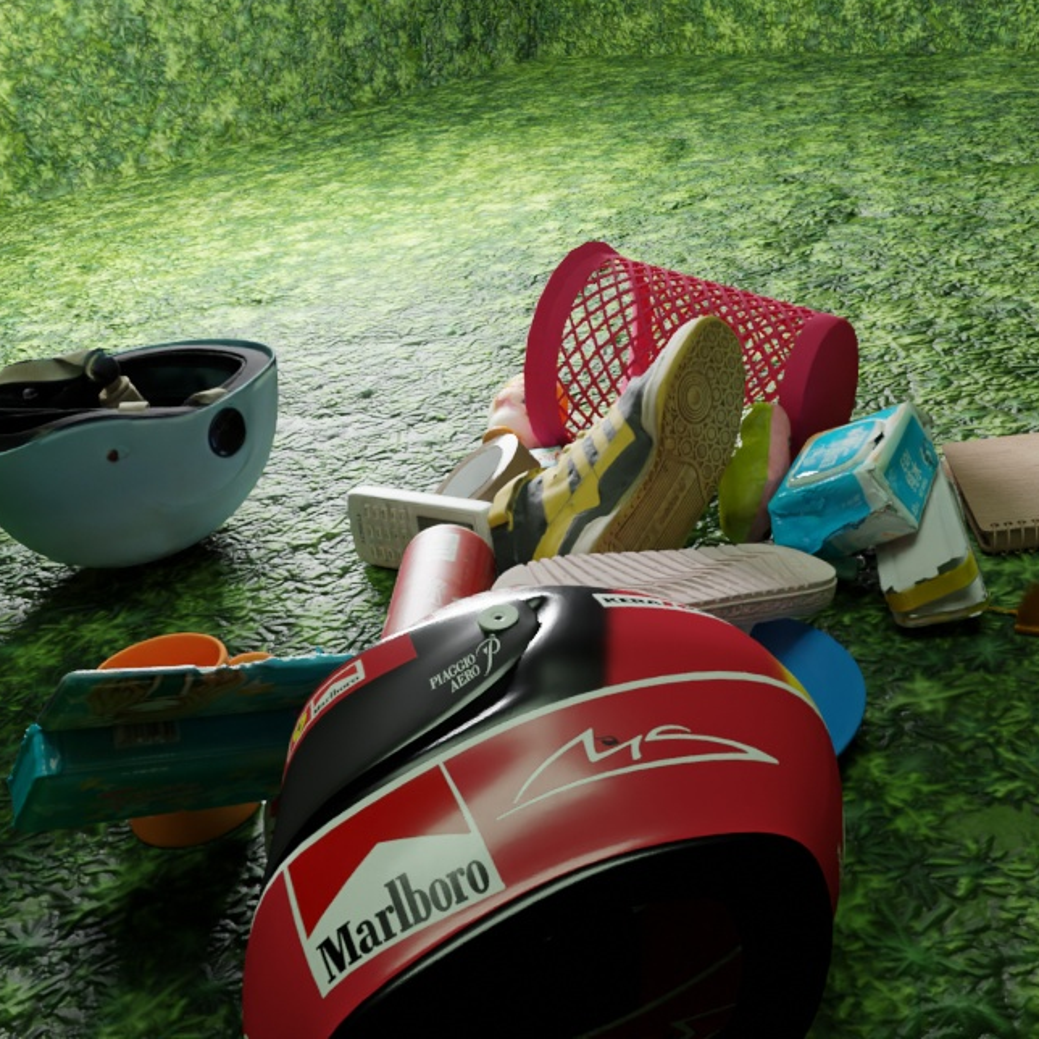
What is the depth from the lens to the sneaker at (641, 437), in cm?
104.1
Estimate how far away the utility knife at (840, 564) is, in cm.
103.7
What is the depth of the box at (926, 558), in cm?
101.4
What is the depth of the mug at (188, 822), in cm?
85.8
